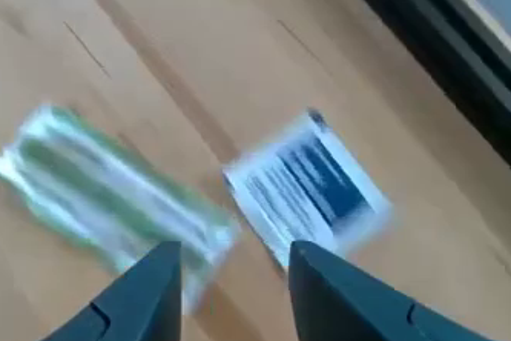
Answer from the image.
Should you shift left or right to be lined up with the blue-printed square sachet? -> right
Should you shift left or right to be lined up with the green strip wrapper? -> left
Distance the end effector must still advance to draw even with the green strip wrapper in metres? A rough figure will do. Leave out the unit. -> 0.08
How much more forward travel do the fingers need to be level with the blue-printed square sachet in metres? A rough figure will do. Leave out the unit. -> 0.08
